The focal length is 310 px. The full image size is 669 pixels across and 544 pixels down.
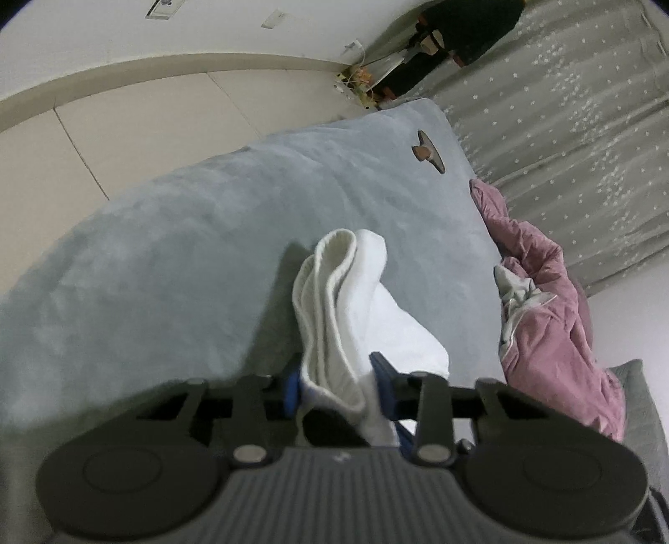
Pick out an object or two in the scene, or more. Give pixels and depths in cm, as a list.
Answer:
- grey bed (167, 259): 11.7 cm
- white garment (356, 301): 15.5 cm

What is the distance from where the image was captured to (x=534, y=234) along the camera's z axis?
872mm

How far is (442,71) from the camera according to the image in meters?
1.693

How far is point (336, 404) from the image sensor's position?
116mm

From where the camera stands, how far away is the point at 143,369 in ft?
0.310

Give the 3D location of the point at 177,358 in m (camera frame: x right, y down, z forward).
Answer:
(-0.065, 0.028, 0.107)

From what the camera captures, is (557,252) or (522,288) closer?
(522,288)

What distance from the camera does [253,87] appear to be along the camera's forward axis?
102.5 cm

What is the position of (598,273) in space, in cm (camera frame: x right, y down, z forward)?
(225.6, -12.0, 210.0)

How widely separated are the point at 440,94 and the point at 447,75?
6.14 inches

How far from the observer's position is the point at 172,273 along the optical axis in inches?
4.62

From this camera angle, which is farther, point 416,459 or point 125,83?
point 125,83

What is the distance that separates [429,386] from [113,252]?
0.128 meters

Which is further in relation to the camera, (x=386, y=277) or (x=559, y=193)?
(x=559, y=193)

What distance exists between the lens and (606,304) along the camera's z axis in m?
2.080

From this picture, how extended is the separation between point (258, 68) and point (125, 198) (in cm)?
137.1

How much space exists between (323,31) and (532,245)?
134.1 cm

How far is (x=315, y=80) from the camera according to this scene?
4.877 feet
